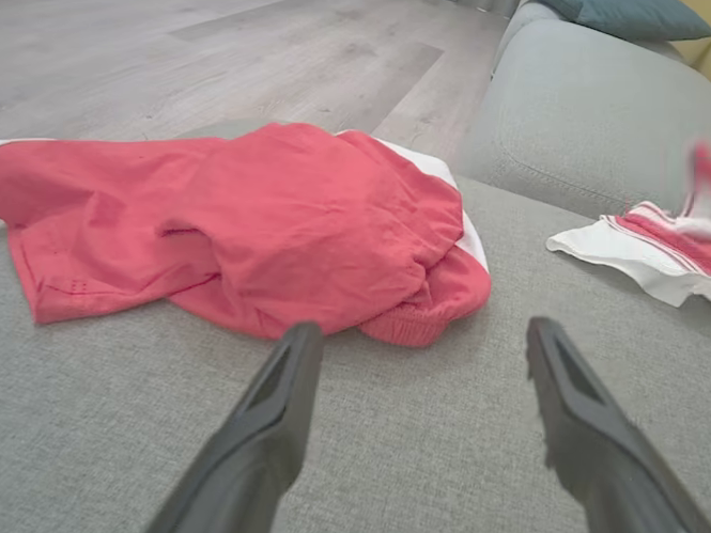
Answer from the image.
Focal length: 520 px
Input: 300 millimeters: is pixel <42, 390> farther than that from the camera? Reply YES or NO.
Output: NO
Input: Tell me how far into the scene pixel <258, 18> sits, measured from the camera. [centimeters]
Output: It's 200.3 centimeters away.
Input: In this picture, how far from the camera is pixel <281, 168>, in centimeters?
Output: Close to 25.3 centimeters.
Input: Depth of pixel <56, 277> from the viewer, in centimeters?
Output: 25.9 centimeters, roughly.
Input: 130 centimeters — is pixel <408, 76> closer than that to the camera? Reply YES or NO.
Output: NO
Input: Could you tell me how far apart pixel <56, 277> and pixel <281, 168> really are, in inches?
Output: Just about 4.6 inches.
